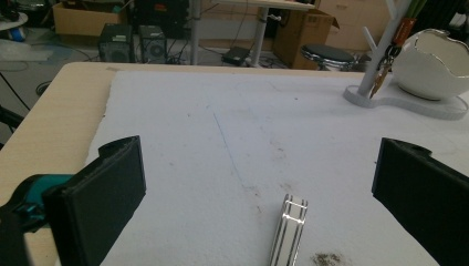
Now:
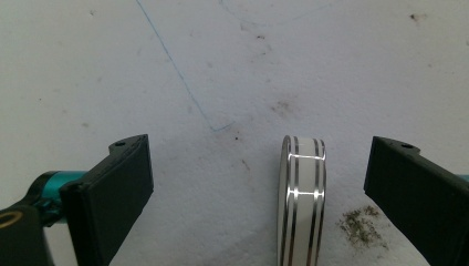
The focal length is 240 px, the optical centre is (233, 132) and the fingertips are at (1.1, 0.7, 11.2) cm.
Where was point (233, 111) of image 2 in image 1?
[257, 181]
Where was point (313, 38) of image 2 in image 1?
[312, 157]
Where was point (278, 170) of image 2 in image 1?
[278, 216]
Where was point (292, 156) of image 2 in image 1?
[288, 202]
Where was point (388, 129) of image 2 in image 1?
[351, 216]
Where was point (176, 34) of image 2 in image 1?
[232, 136]
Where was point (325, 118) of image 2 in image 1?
[313, 199]
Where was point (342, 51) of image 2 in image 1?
[329, 168]
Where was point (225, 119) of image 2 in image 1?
[251, 183]
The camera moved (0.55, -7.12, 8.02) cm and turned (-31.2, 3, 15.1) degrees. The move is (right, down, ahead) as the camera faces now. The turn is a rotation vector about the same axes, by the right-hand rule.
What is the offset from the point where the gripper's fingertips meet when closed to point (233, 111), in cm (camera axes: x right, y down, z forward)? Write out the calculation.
Match in image 1: (257, 181)
Lens distortion: small
Corrected for the turn = (257, 181) rotated by (31.2, -3, -15.1) degrees = (239, 41)
Shift in y = 41 − 111 = -70 px
Pixels from centre = 41 − 132 = -91 px
Depth = (focal length × move down − pixels from centre × move ahead) / shift = (240 × (-7.12) − (-91) × 8.02) / (-70) = (-1708.8 − (-729.82)) / (-70) = -978.98 / (-70) = 14.0 cm
Right of the camera = (x − centre x) × depth / focal length = (233 − 233) × 14.0 / 240 = 0.0 cm
Down from the camera = (y − centre y) × depth / focal length = (111 − 132) × 14.0 / 240 = -1.2 cm
From the fingertips = (right, down, depth) − fingertips = (0.0, -1.2, 14.0) − (1.1, 0.7, 11.2) = (-1.1, -1.9, 2.8) cm
Is that point where the fingertips would close? no
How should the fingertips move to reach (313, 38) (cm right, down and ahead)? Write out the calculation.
Match in image 1: (312, 157)
Lens distortion: small
Corrected for the turn = (312, 157) rotated by (31.2, -3, -15.1) degrees = (292, -2)
Shift in y = -2 − 38 = -40 px
Pixels from centre = -2 − 132 = -134 px
Depth = (focal length × move down − pixels from centre × move ahead) / shift = (240 × (-7.12) − (-134) × 8.02) / (-40) = (-1708.8 − (-1074.68)) / (-40) = -634.12 / (-40) = 15.9 cm
Right of the camera = (x − centre x) × depth / focal length = (313 − 233) × 15.9 / 240 = 5.3 cm
Down from the camera = (y − centre y) × depth / focal length = (38 − 132) × 15.9 / 240 = -6.2 cm
From the fingertips = (right, down, depth) − fingertips = (5.3, -6.2, 15.9) − (1.1, 0.7, 11.2) = (4.2, -6.9, 4.7) cm
Is that point where the fingertips would close? no
